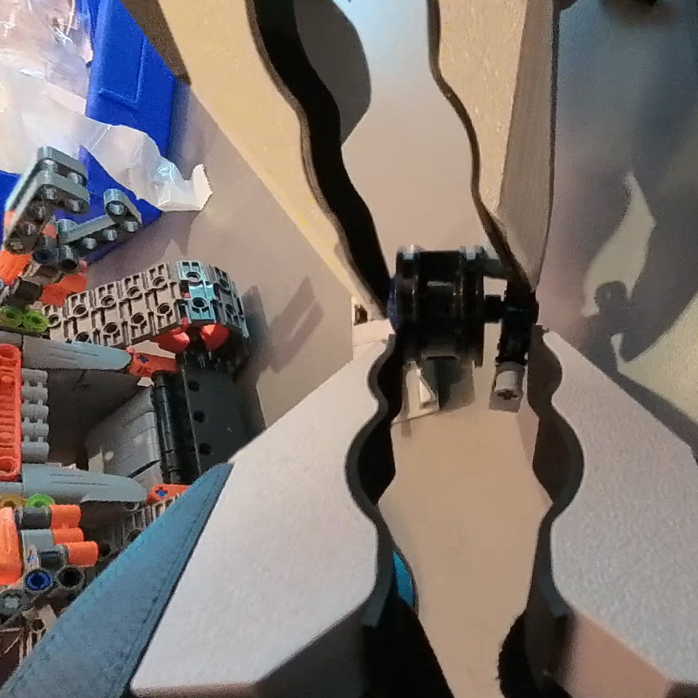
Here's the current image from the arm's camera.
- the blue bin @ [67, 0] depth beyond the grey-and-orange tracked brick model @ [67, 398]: 14.6 centimetres
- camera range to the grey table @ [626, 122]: 16.7 centimetres
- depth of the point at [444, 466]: 19.5 centimetres
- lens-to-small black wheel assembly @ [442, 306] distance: 13.9 centimetres
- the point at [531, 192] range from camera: 12.1 centimetres
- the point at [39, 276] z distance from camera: 24.5 centimetres
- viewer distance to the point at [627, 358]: 15.0 centimetres
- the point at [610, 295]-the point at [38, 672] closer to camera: The point at [38, 672]
